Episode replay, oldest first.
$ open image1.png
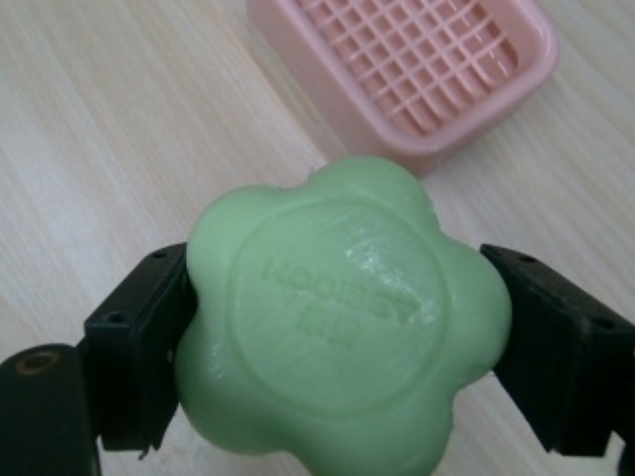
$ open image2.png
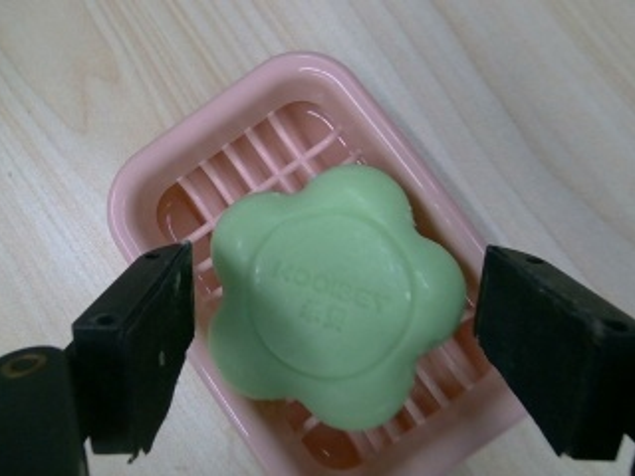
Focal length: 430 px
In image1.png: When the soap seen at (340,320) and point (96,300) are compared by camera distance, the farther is point (96,300).
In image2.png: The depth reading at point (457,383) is 13 cm.
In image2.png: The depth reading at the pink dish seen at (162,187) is 13 cm.
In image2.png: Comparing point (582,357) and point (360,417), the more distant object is point (360,417).
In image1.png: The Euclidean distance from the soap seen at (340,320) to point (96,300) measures 15 cm.
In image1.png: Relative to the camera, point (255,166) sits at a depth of 19 cm.
